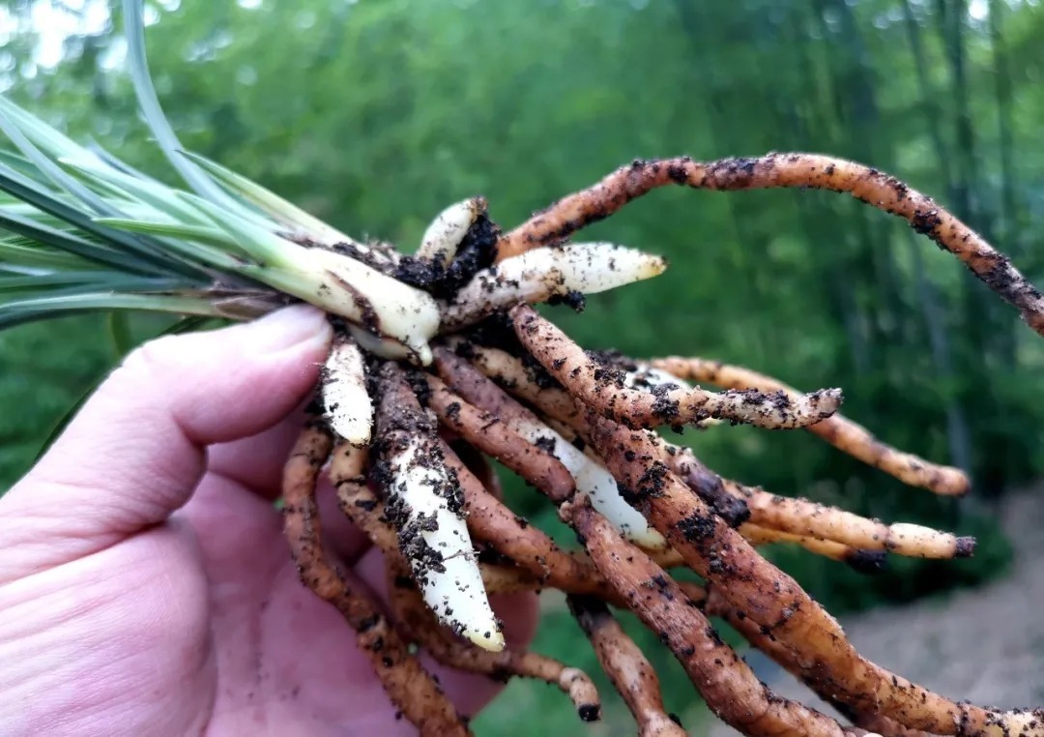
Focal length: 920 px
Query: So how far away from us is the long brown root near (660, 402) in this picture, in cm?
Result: 14 centimeters.
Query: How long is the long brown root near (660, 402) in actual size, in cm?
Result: 5 centimeters.
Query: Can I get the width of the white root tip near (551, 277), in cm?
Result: 1 centimeter.
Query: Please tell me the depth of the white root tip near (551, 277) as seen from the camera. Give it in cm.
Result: 17 centimeters.
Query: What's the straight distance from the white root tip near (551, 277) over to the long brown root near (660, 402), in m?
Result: 0.04 meters.
